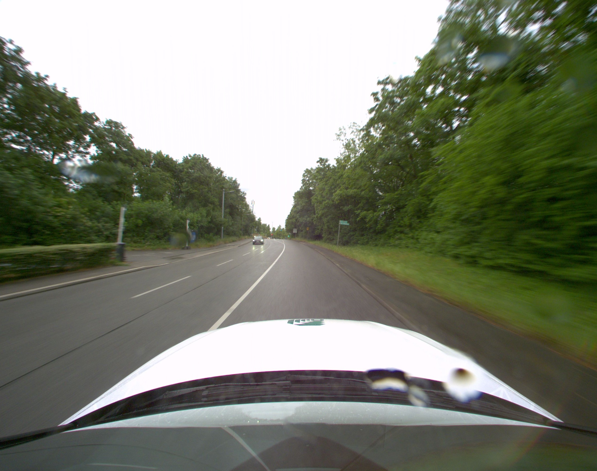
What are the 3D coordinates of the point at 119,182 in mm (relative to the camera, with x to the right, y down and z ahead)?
(-19092, -5350, 23340)

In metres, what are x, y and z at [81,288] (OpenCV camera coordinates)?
(-6.69, 1.63, 6.76)

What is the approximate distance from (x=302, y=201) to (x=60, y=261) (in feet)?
144

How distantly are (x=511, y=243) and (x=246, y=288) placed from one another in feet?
25.0

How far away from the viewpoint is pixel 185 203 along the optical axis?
31.3 metres

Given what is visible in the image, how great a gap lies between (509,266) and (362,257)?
6.26 m

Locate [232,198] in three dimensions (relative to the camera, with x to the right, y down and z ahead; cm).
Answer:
(-1478, -752, 4712)

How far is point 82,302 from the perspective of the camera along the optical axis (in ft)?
17.1

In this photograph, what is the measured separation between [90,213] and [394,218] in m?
27.0

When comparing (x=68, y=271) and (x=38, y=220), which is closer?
(x=68, y=271)

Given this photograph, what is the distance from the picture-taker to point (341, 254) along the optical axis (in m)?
16.9

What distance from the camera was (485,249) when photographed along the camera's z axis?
7.39 meters

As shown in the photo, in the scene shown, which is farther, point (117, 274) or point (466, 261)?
point (117, 274)

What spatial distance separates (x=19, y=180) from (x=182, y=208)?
665 inches

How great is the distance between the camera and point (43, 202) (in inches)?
591

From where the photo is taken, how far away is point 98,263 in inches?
388

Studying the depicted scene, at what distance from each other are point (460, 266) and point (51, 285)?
13.6m

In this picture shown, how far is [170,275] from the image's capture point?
8.68m

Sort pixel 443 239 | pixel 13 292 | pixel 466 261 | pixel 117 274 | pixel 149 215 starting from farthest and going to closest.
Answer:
pixel 149 215 → pixel 443 239 → pixel 117 274 → pixel 466 261 → pixel 13 292

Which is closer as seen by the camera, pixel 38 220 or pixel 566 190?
pixel 566 190

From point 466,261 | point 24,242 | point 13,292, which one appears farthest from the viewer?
point 24,242

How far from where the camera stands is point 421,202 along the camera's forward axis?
15.2 m

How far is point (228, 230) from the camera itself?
47.5 metres
